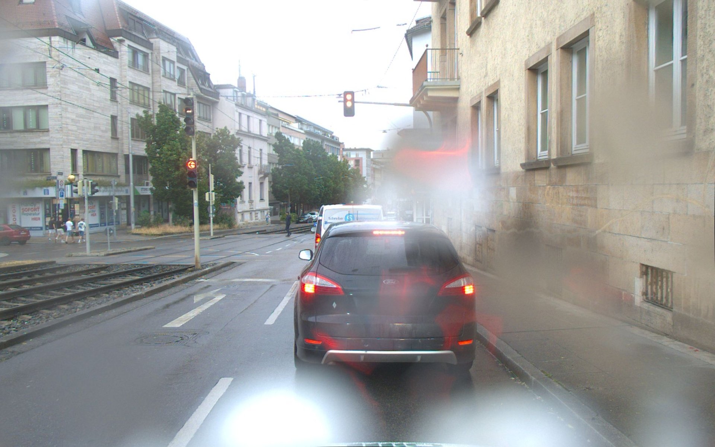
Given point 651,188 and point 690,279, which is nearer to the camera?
point 690,279

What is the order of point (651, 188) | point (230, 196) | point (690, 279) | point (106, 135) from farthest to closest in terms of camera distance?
point (230, 196) > point (106, 135) > point (651, 188) > point (690, 279)

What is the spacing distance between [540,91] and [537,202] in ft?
6.90

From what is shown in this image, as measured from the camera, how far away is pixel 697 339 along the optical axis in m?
6.32

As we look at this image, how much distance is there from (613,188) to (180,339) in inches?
239

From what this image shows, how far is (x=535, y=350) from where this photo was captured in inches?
253

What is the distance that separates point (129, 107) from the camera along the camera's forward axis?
54587 mm

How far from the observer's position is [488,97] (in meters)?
15.2

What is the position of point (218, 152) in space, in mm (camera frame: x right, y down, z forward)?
(-17381, -7724, 72040)

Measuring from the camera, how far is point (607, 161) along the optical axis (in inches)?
329

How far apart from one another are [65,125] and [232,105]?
2695cm

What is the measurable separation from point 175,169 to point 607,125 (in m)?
47.7

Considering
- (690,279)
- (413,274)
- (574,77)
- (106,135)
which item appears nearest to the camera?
(413,274)

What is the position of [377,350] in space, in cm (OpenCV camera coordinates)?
(12, 107, 516)

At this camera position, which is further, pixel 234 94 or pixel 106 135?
pixel 234 94

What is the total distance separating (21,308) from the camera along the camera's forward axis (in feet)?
39.4

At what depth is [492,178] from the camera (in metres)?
14.9

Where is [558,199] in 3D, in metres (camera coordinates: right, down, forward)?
(3.33, -0.34, 10.29)

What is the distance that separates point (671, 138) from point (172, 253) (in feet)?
80.8

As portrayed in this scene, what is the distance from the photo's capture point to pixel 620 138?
26.1ft

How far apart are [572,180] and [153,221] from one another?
55.6m

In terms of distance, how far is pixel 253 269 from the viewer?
732 inches

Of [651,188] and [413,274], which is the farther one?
[651,188]
